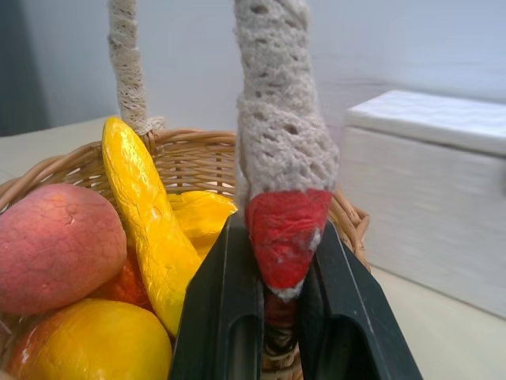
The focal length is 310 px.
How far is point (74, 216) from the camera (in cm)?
15.6
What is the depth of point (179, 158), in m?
0.262
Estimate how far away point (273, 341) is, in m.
0.071
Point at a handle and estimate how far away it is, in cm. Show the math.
Position in the image: (284, 238)
Edges: (237, 150), (338, 149)
Apparent size = sqrt((338 - 237)^2 + (150 - 149)^2) = 101 px
Real size: about 2.0 cm
Distance from the camera = focal length * real size / apparent size = 310 * 2.0 / 101 = 6.1 cm
